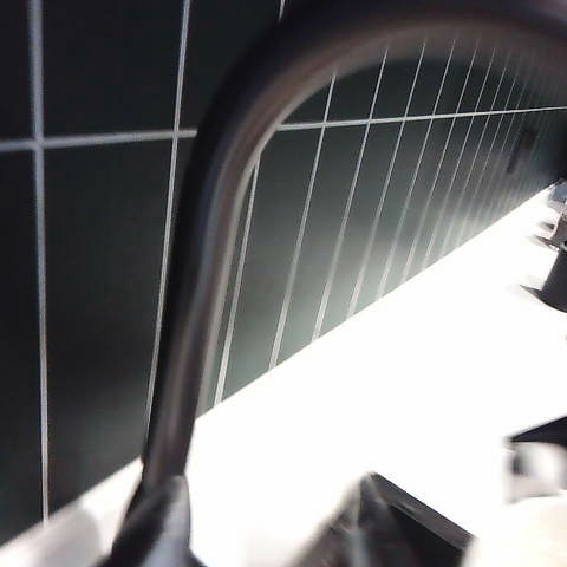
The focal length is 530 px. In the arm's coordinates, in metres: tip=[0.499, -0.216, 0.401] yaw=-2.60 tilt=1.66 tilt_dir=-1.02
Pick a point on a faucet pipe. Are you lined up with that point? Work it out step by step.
Faucet pipe: at (200, 295)
Going straight down, the gripper lands: below the picture
Offset right in the picture ≈ -0.039 m
Offset up in the picture ≈ 0.127 m
Picture right, in the arm's axes = (cos(yaw), sin(yaw)) = (cos(-2.60), sin(-2.60)) = (-0.857, -0.516)
Picture up, in the arm's axes = (-sin(yaw), cos(yaw)) = (0.516, -0.857)
Move = offset right · picture right + offset up · picture up = -0.039 · (-0.857, -0.516) + 0.127 · (0.516, -0.857) = (0.099, -0.089) m
Goal = tip + move = (0.499, -0.216) + (0.099, -0.089) = (0.598, -0.305) m
Distance to move = √(0.099² + (-0.089)²) = 0.133 m
Lined up (within 0.02 m)? 0.133 ≥ 0.02, so no
